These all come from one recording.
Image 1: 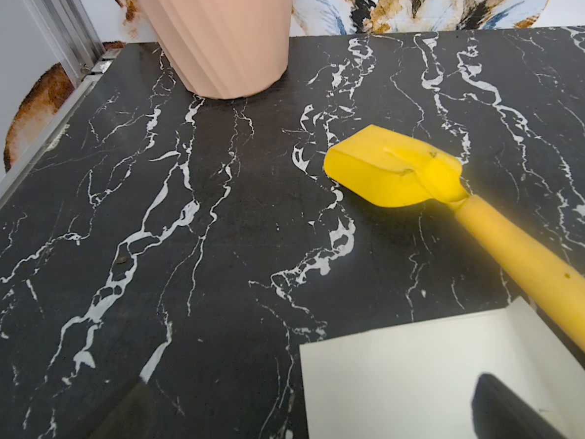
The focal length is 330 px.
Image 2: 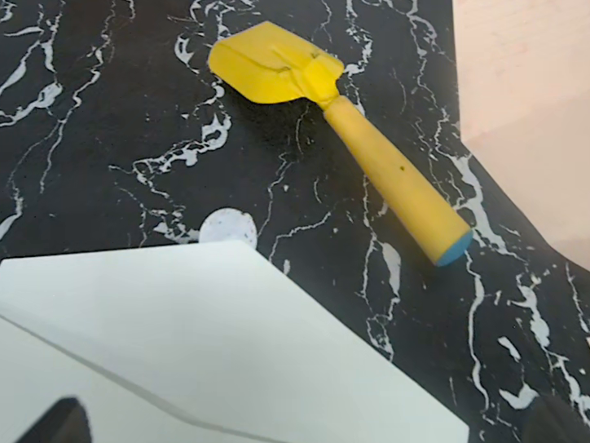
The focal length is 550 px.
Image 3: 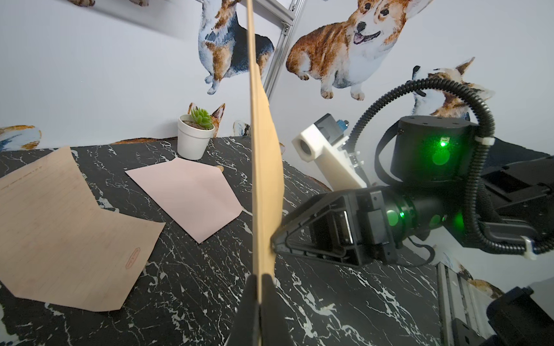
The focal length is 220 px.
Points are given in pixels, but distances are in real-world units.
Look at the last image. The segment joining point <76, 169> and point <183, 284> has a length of 21.9 cm.
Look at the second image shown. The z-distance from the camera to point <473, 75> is 31.4 cm.
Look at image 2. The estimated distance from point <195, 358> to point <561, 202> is 21.3 cm.
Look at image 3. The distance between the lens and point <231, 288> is 31.8 cm.
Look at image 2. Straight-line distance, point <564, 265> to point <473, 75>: 11.0 cm.
